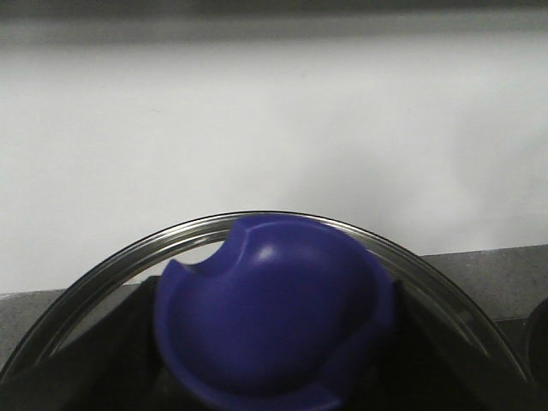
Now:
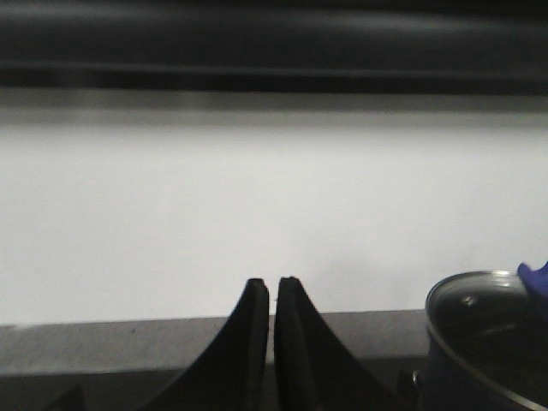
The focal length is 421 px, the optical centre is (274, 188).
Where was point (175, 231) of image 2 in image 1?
[178, 181]
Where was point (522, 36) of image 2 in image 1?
out of view
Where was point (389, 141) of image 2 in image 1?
[462, 57]
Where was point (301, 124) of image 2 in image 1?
[344, 36]
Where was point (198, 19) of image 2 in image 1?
out of view
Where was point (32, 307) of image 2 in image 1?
[18, 267]
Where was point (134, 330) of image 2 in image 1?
hidden
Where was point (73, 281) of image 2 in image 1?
[61, 239]
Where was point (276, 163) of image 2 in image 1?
[306, 93]
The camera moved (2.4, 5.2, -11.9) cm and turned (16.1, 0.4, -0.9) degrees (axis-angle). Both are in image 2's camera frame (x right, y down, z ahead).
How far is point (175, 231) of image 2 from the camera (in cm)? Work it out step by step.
In image 1: (178, 181)
Lens distortion: small
Corrected for the turn = (178, 181) rotated by (-16.1, -0.4, 0.9) degrees = (171, 300)
Parallax in y = 300 - 231 = 69 px
Pixels from centre = 300 - 188 = 112 px
Depth = (focal length * move down - pixels from centre * move ahead) / parallax = (421 * 5.2 - 112 * (-11.9)) / 69 = (2189.2 - (-1332.8)) / 69 = 3522 / 69 = 51.0 cm
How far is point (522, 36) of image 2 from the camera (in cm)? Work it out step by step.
In image 1: out of view, so can't triangulate
Estimated depth: about 42.8 cm
